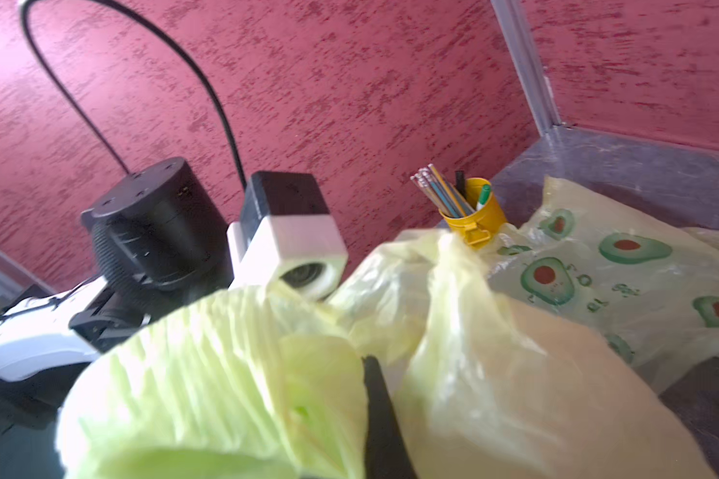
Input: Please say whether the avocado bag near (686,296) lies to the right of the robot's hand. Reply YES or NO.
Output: YES.
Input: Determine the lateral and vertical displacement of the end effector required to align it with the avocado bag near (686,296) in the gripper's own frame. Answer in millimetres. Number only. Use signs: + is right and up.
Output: [355, -156]
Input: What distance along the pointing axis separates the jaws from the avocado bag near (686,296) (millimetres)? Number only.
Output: 205
